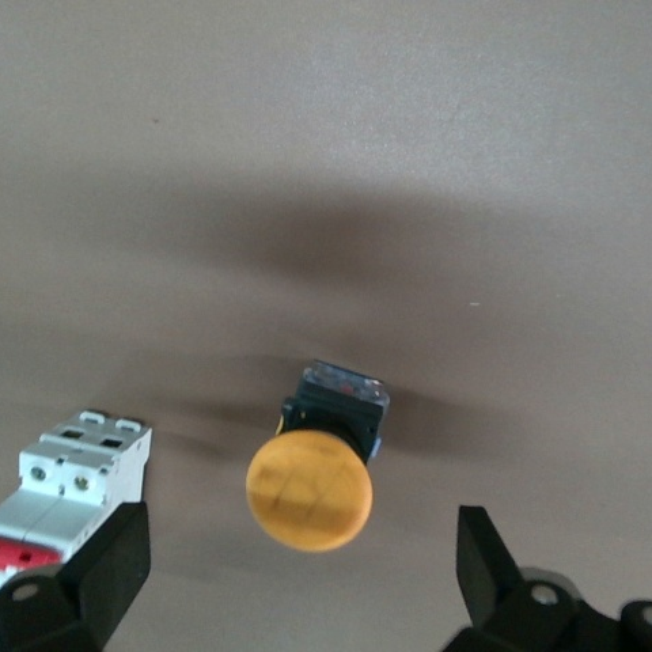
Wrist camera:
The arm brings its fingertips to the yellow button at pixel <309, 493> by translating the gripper 0.0 inches to the right, 0.5 inches up and 0.3 inches back.
